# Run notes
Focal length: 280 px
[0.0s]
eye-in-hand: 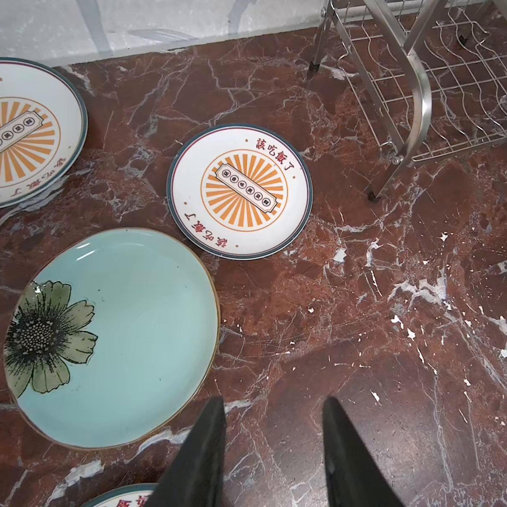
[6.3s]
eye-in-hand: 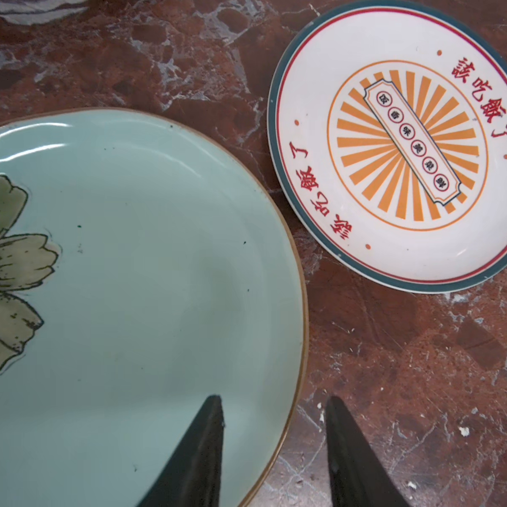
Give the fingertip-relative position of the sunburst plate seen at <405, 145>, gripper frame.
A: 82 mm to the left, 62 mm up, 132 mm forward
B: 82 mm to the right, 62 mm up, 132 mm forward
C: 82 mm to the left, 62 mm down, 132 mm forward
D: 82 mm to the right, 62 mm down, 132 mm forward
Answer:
B
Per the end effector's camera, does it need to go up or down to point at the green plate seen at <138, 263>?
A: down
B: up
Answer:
B
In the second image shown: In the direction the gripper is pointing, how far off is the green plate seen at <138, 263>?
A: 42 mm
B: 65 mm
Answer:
B
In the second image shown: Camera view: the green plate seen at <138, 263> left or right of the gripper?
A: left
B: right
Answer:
A
